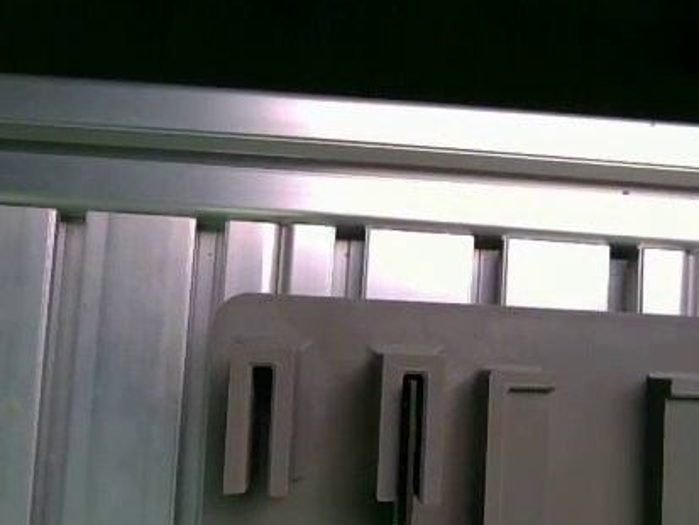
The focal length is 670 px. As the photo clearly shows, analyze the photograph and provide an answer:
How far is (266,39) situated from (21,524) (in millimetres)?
822

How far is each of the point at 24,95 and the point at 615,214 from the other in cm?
17.1

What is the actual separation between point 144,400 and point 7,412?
0.124ft

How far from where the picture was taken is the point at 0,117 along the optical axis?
0.190 meters

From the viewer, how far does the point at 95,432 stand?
180mm

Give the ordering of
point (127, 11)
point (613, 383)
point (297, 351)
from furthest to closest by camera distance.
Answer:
point (127, 11) → point (613, 383) → point (297, 351)

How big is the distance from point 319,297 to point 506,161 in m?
0.067

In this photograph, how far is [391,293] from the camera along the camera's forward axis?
0.188 m

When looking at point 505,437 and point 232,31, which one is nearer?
point 505,437

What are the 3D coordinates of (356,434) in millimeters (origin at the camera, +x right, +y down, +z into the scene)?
(2, 46, 178)

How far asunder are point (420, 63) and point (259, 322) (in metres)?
0.794

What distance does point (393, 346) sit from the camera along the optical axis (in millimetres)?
181

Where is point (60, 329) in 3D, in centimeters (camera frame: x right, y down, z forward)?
(-8.0, 1.9, 18.5)

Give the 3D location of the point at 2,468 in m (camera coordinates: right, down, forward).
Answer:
(-0.095, 0.056, 0.178)

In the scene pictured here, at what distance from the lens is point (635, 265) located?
19.5 centimetres

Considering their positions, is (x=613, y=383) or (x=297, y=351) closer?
(x=297, y=351)

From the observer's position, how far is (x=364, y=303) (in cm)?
18.3

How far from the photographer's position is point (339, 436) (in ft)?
0.583

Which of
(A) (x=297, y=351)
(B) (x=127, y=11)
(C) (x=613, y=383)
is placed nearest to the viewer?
(A) (x=297, y=351)

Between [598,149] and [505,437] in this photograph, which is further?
[598,149]

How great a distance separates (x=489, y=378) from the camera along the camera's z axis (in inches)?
6.73

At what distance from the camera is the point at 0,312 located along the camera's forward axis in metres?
0.184

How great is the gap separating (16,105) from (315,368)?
111mm
